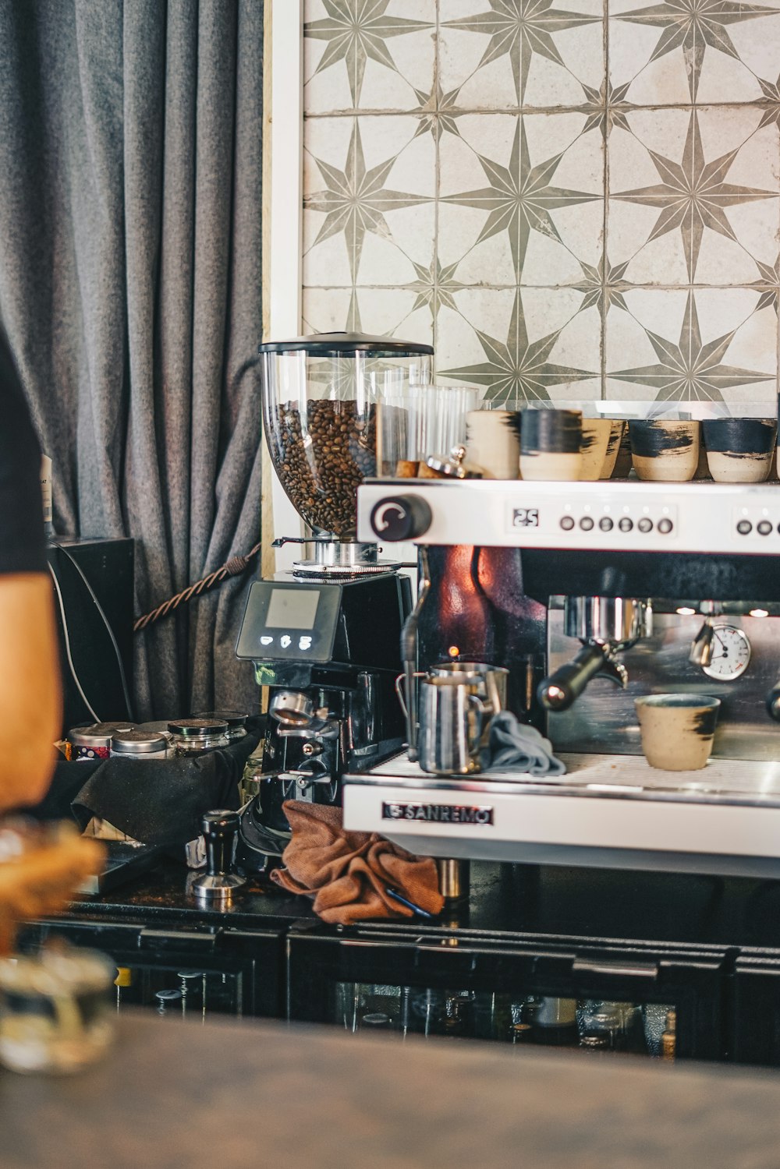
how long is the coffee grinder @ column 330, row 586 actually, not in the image 0.60 m
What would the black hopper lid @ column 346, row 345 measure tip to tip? 0.19 m
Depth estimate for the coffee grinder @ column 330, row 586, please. 2.09 m
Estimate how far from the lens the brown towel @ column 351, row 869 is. 2.02 m
